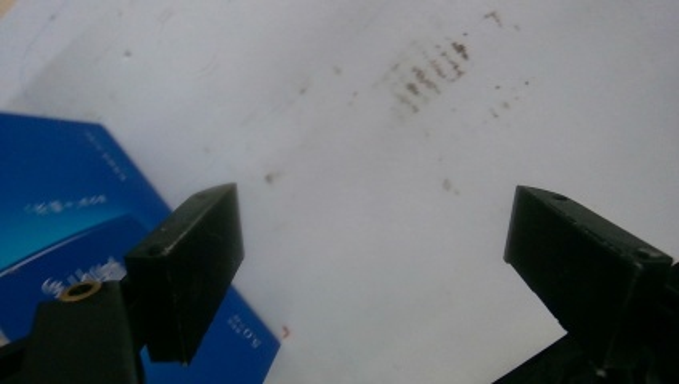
> does the camera sit more than 20cm from the spot at column 309, row 261
A: Yes
B: No
A
> Does the spot at column 135, row 196 fall at a range of less than 10cm from the camera?
A: Yes
B: No
B
> Estimate how far from the lens the spot at column 353, row 223 is.
A: 29cm
B: 15cm
A
> Which is closest to the camera between the spot at column 410, row 357 and the spot at column 7, row 272?
A: the spot at column 7, row 272
B: the spot at column 410, row 357
A
> I want to know how far the spot at column 484, row 247 is from the camera.
A: 56cm
B: 28cm
B
> The spot at column 388, row 50 — depth?
A: 14cm
B: 27cm
B
